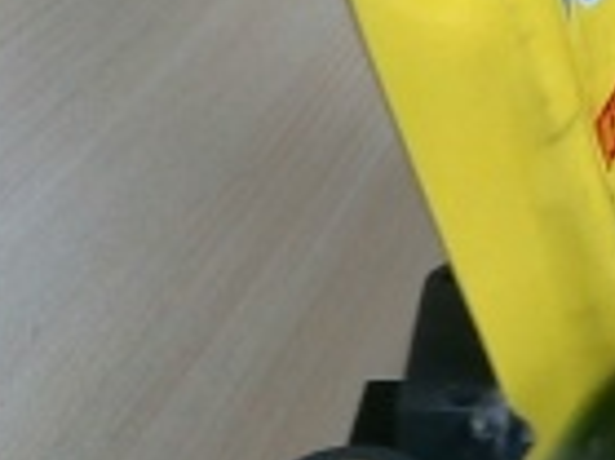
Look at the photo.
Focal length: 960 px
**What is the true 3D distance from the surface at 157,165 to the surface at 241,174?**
1.6 centimetres

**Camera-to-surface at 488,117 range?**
7.5 centimetres

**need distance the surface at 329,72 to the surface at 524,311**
14.9 centimetres

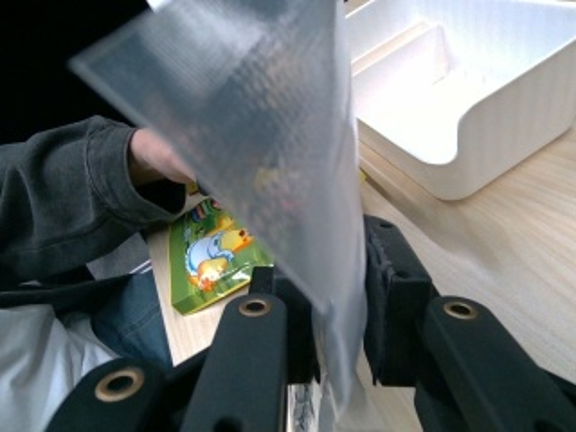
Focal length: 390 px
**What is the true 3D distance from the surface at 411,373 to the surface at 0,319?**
45.6 centimetres

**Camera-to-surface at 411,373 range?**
7.8 centimetres

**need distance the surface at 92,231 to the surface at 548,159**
41.9 centimetres

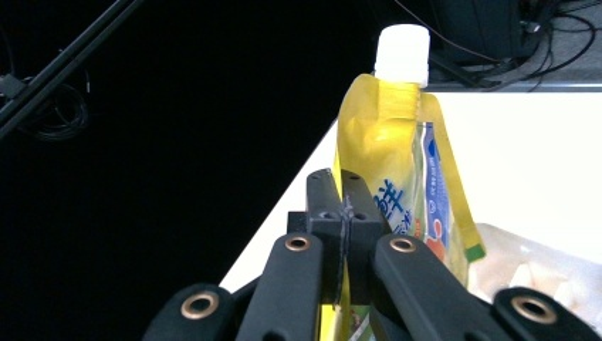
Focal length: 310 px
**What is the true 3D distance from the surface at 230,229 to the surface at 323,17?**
86.4 centimetres

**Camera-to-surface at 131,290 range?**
94.9 centimetres

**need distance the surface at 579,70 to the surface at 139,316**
172.2 centimetres

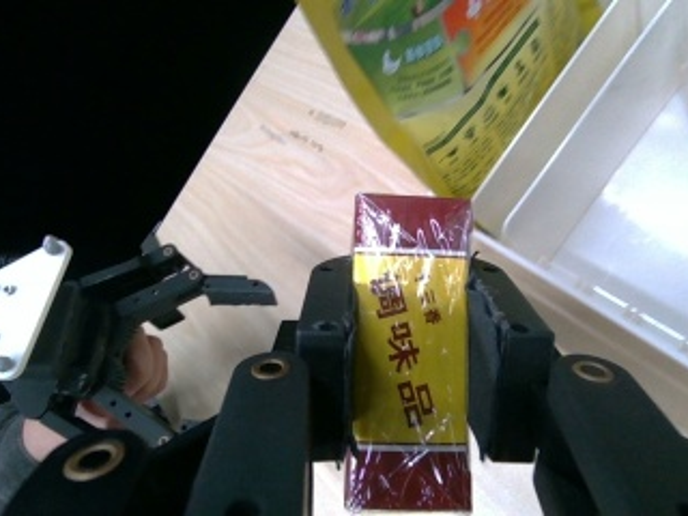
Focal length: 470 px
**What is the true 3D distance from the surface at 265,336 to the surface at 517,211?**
22.4 centimetres

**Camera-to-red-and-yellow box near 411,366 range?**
8.8 centimetres

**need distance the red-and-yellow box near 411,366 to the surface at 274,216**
32.6 centimetres

